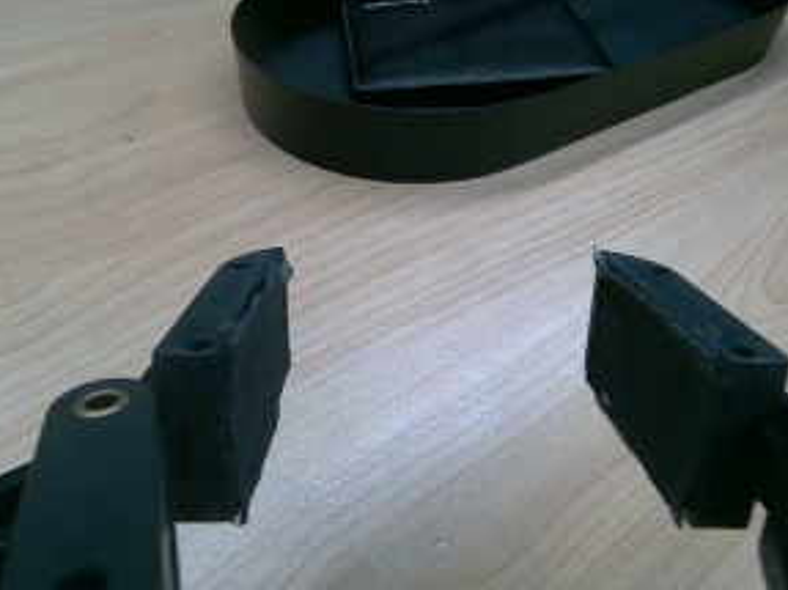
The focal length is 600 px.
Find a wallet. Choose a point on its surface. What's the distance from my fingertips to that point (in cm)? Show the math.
Where the fingertips would meet: at (432, 300), depth ≈ 11.4 cm
Wallet: at (473, 37), depth ≈ 26.3 cm
Ahead = object depth − fingertip depth = 26.3 − 11.4 = 14.9 cm
Right of the fingertips ≈ 3.1 cm
Down from the fingertips ≈ -10.7 cm
Distance = √(ahead² + right² + down²) = √(14.9² + 3.1² + (-10.7)²) = 18.6 cm
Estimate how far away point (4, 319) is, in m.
0.175
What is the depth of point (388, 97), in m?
0.240
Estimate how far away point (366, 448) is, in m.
0.150
